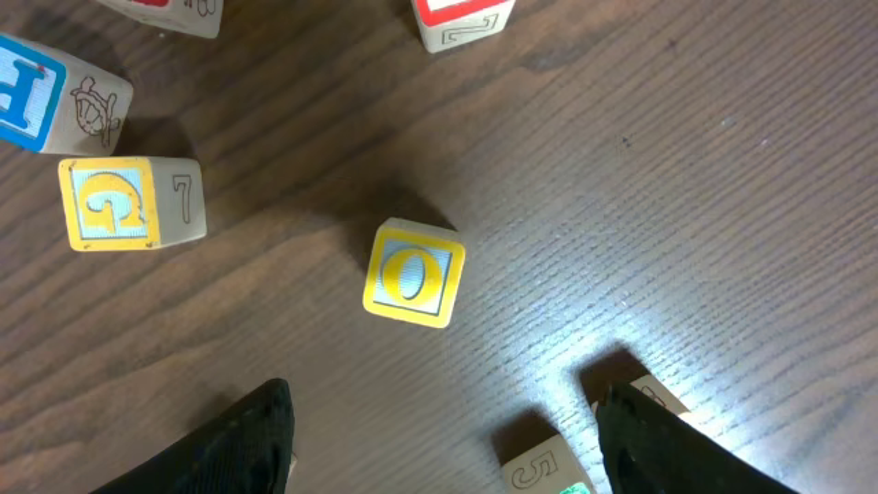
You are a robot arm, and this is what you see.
<question>Which way should the wrist shift in the image, right or left, to go from hovering above the plain-faced block at pixel (543, 472) to hovering above the cube at pixel (65, 100)?
A) left
B) right</question>
<answer>A) left</answer>
<question>Scanning the photo from its left edge to its right, does the centre come before or after the cube at pixel (65, 100)?
A) after
B) before</question>
<answer>A) after</answer>
<question>Which of the plain-faced block at pixel (543, 472) or the cube at pixel (65, 100) survives longer if the picture is cropped upward from its bottom?
A) the cube
B) the plain-faced block</question>
<answer>A) the cube</answer>
